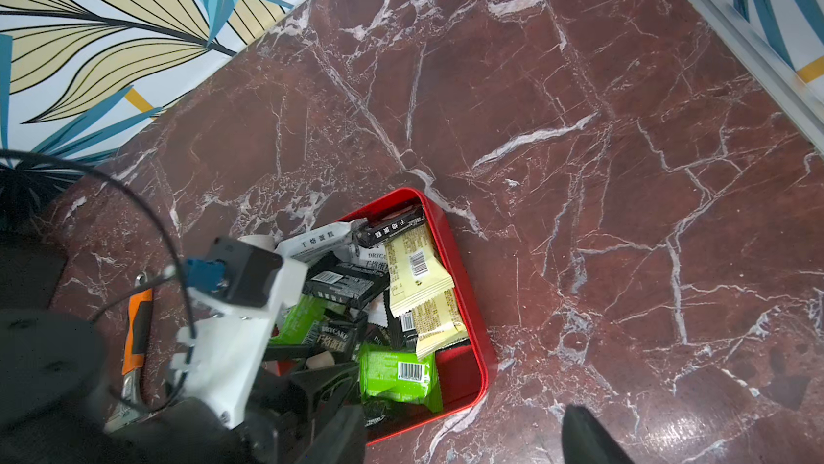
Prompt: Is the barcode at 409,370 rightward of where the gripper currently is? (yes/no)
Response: no

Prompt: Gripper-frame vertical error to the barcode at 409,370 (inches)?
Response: down: 5.7 in

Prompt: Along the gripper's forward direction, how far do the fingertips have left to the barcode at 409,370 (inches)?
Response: around 5.9 in

